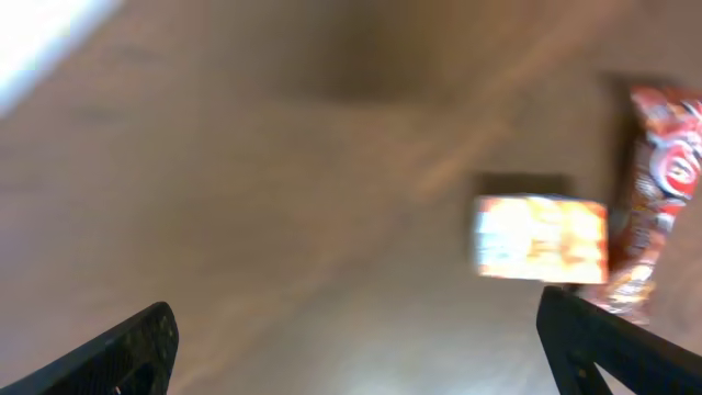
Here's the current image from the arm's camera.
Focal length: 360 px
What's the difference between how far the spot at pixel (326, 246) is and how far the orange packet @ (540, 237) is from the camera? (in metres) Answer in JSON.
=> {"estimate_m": 0.049}
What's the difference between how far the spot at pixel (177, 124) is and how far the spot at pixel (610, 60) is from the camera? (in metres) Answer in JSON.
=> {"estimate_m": 0.055}
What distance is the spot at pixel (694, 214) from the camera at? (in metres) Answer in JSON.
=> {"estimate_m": 0.239}
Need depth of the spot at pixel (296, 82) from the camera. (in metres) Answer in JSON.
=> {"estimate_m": 0.295}
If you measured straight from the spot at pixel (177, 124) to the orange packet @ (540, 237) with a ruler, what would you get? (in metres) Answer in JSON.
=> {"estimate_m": 0.300}
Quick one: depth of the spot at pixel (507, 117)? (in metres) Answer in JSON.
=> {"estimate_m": 0.264}
